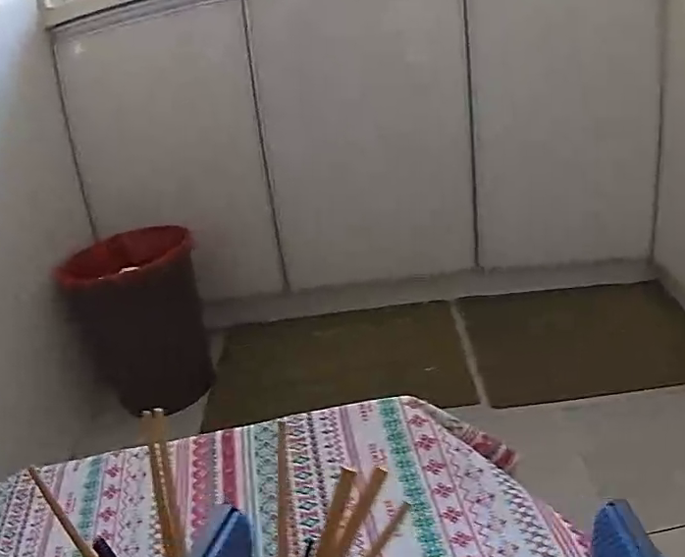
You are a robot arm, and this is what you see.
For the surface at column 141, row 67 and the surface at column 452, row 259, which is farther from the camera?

surface at column 452, row 259

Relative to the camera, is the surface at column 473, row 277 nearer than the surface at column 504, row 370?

no

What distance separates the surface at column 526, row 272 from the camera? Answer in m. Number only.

1.26

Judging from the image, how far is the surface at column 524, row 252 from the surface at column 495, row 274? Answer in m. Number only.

0.08

